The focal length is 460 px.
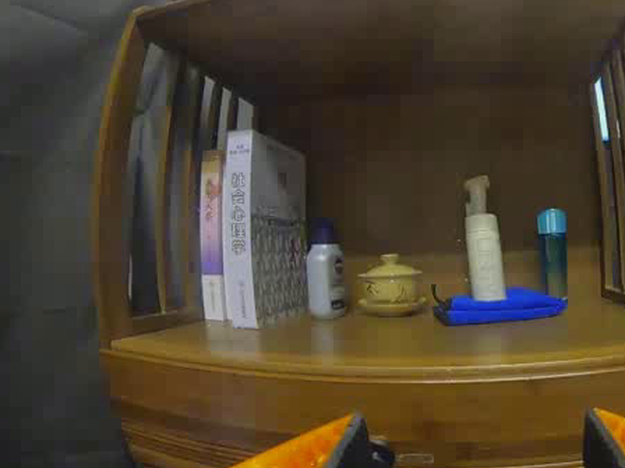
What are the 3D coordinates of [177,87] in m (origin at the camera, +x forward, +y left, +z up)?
(0.535, 0.183, 0.203)

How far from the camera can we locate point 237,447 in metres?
0.348

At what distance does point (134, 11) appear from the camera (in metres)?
0.451

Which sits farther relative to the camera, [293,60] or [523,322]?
[293,60]

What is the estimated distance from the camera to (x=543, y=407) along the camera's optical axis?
0.266 meters

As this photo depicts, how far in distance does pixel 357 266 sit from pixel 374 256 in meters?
0.031

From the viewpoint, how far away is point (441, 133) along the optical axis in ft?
2.151

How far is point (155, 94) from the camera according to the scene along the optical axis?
1.178 m

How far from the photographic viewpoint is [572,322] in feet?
1.312

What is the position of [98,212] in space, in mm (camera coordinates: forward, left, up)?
(411, 214, 21)

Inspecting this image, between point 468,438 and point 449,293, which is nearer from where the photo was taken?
point 468,438

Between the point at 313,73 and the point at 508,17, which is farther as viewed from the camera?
the point at 313,73

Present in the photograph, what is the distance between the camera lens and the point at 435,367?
1.020ft

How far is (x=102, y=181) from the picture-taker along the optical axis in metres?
0.414

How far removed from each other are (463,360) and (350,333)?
163 millimetres

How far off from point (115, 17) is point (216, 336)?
117.0cm

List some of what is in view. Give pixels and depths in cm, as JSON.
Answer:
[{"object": "white bottle", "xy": [325, 272], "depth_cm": 56.1}, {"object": "countertop stand books", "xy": [255, 230], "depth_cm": 52.4}, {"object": "folded blue cloth", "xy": [500, 307], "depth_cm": 45.3}, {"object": "pump bottle", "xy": [484, 243], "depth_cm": 54.6}, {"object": "roof", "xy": [401, 4], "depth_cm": 41.0}, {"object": "teal bottle", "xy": [553, 250], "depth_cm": 50.3}]

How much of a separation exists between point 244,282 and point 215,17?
0.334m
